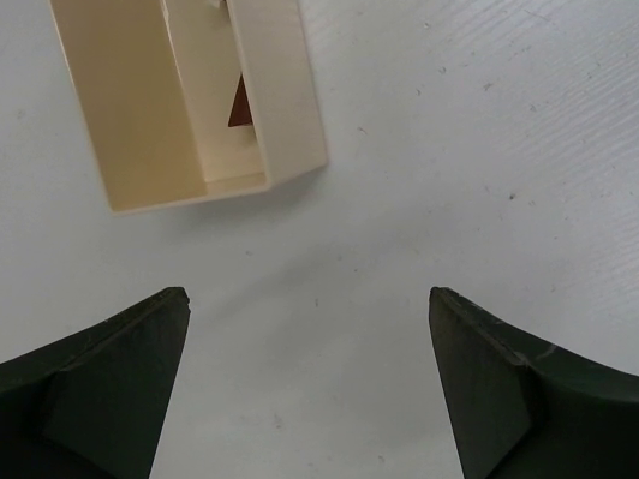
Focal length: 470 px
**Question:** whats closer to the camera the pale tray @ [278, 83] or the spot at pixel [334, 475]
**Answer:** Looks like the pale tray @ [278, 83].

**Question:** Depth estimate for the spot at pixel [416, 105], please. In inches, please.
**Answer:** About 8.2 inches from the camera.

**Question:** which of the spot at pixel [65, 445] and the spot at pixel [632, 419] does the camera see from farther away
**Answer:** My answer is the spot at pixel [65, 445].

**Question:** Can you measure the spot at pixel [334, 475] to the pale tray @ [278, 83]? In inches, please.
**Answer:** Best guess: 8.9 inches.

